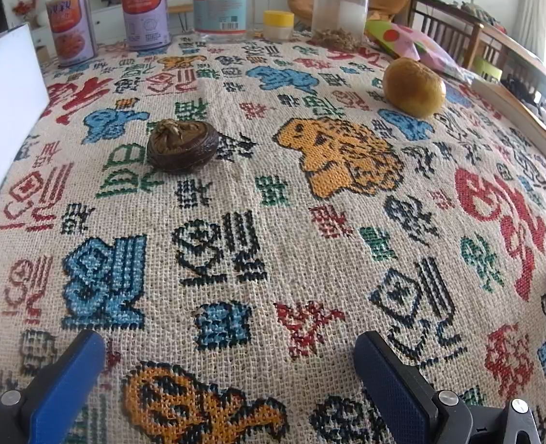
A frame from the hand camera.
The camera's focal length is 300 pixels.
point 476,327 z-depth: 12 cm
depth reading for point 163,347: 10 cm
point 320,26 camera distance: 39 cm
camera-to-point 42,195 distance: 15 cm
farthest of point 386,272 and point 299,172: point 299,172
